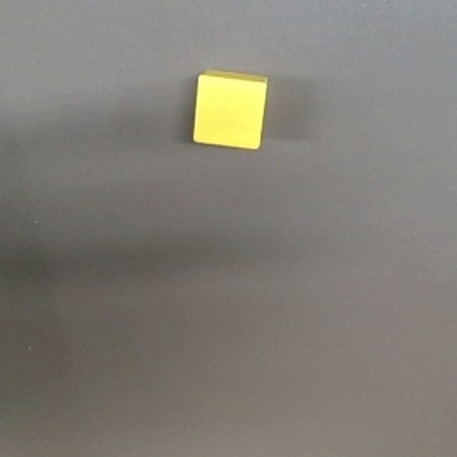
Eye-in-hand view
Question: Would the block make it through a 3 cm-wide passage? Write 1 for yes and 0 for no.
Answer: 0

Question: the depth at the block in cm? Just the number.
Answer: 46.9

